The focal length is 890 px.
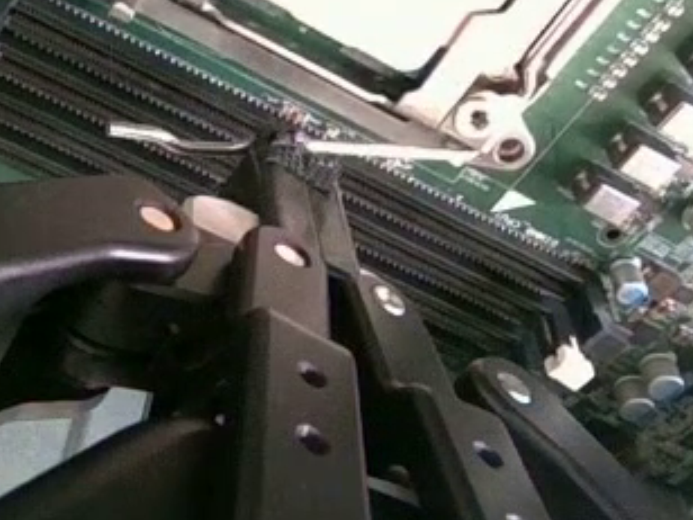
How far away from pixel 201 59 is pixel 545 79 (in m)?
0.063

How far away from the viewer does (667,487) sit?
25.2 centimetres

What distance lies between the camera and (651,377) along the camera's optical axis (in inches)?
8.52

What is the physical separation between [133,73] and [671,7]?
97 millimetres

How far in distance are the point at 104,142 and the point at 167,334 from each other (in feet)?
0.258

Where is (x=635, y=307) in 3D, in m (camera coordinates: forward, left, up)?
(0.209, -0.063, -0.010)

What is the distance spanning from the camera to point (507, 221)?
194mm

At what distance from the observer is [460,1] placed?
0.507 feet

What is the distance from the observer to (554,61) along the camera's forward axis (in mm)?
165

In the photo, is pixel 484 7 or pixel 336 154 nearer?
pixel 484 7

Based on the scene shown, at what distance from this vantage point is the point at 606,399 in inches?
9.04

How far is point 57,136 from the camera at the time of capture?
0.174 m

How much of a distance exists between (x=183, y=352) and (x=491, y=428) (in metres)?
0.038

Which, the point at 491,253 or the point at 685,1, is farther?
the point at 491,253

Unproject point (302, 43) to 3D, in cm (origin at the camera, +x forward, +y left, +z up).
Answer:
(16.3, 0.8, 4.0)

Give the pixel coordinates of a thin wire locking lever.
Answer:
(140, 131)

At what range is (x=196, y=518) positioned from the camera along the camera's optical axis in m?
0.077

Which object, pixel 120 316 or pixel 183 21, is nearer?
pixel 120 316
